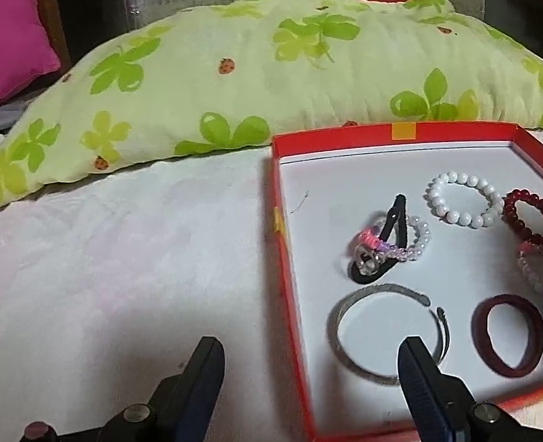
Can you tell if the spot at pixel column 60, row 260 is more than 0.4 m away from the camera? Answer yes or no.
No
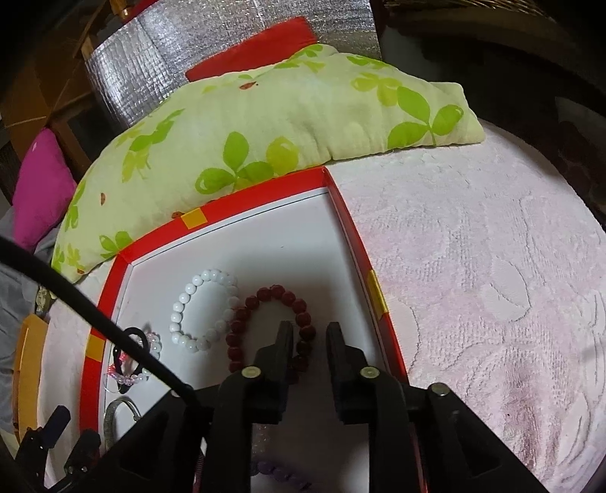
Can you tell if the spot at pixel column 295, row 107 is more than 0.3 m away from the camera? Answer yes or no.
No
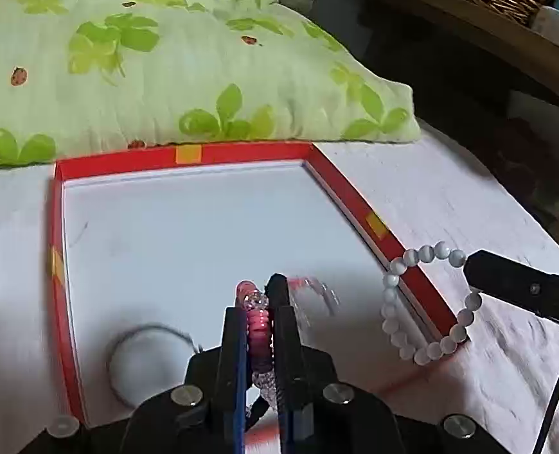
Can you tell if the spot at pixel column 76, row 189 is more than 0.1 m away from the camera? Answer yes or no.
Yes
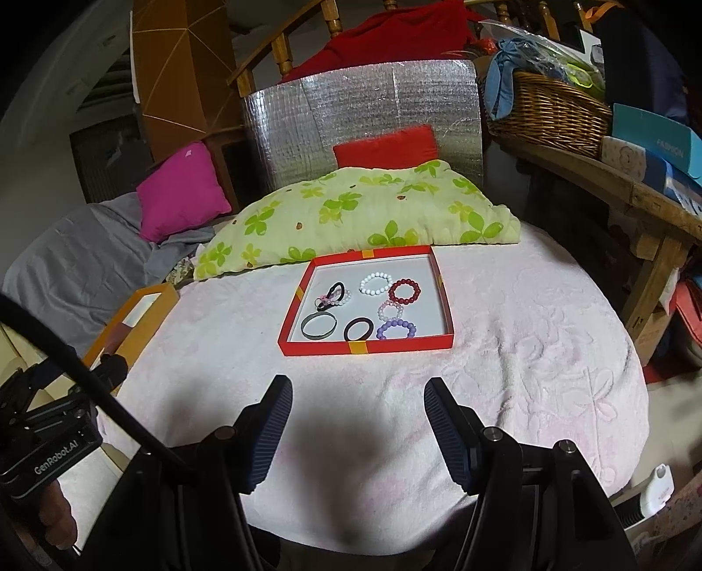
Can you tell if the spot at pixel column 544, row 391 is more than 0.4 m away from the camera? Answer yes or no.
No
